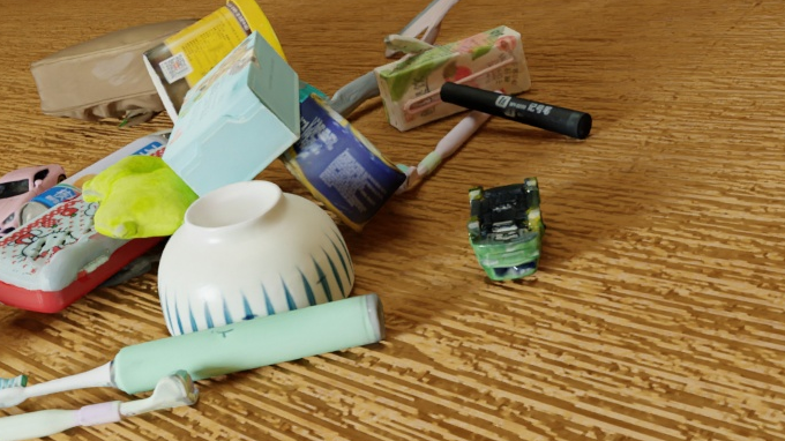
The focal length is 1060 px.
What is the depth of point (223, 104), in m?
0.707
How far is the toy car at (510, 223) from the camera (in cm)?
61.2
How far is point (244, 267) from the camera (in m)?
0.591
